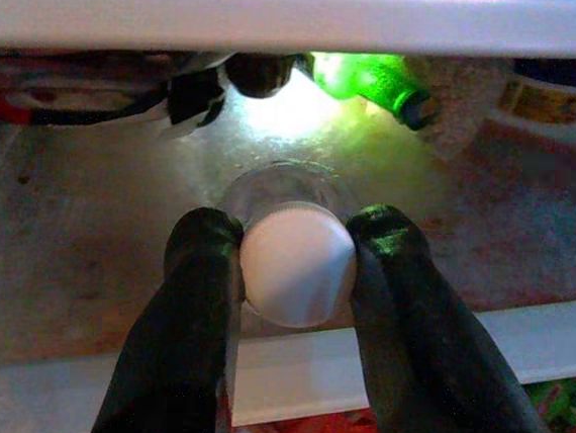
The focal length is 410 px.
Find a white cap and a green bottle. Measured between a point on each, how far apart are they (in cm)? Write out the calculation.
White cap: pixel (298, 251), depth ≈ 8.8 cm
Green bottle: pixel (377, 77), depth ≈ 34.8 cm
Gap in the image plane ≈ 15.5 cm
Depth gap = 34.8 − 8.8 = 26.0 cm
Straight-line distance = √(gap in the image plane² + depth gap²) = √(15.5² + 26.0²) = 30.3 cm
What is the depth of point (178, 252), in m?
0.082
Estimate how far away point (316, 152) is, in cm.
33.3
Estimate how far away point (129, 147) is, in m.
0.314
